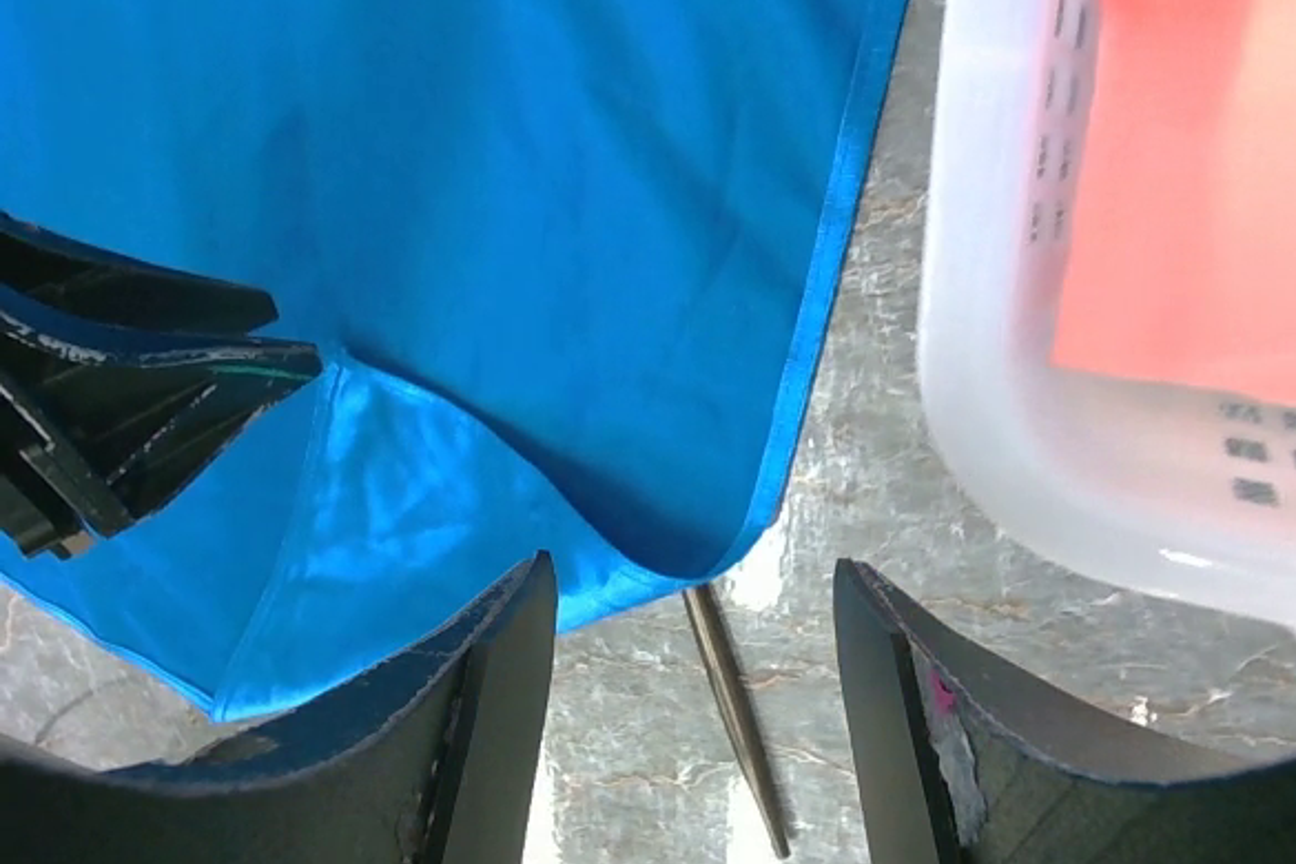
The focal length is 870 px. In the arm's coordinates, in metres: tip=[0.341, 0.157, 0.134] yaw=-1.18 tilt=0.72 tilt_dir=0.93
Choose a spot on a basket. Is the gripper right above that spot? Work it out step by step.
Basket: pixel (1272, 512)
Spot straight below the gripper: (862, 431)
Error right in the image ≈ 0.088 m
Error up in the image ≈ 0.016 m (measured parallel to the ground, though from here the point appears below the landing spot)
Image right, in the arm's axes = (cos(yaw), sin(yaw)) = (cos(-1.18), sin(-1.18)) = (0.381, -0.925)
Image up, in the arm's axes = (-sin(yaw), cos(yaw)) = (0.925, 0.381)
Move = error right * image right + error up * image up = 0.088 * (0.381, -0.925) + 0.016 * (0.925, 0.381) = (0.048, -0.075) m
Goal = tip + move = (0.341, 0.157) + (0.048, -0.075) = (0.389, 0.082) m
Length of the move = sqrt(0.048^2 + (-0.075)^2) = 0.089 m
Lined up (within 0.02 m)? 0.089 >= 0.02, so no
